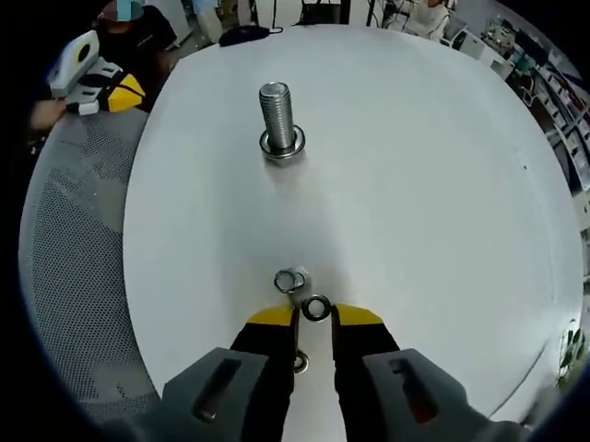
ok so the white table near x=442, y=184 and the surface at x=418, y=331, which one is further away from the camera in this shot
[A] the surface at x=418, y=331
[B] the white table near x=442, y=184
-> B
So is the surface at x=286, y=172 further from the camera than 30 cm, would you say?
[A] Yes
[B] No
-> B
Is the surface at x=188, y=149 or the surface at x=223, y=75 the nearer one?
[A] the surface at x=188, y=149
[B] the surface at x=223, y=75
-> A
